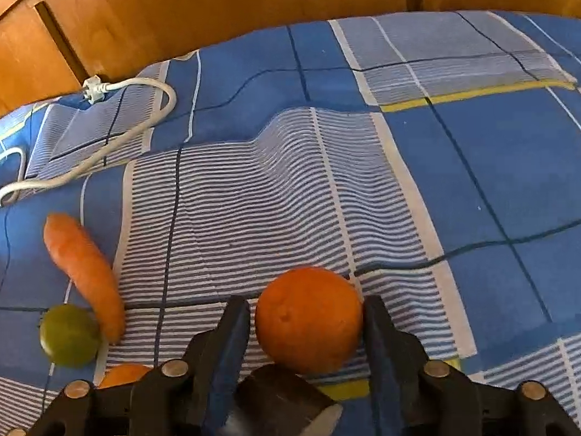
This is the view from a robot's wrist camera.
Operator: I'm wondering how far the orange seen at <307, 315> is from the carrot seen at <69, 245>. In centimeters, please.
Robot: 14.7
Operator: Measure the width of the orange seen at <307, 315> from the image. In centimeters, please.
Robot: 3.6
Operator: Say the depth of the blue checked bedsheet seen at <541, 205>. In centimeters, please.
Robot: 13.9
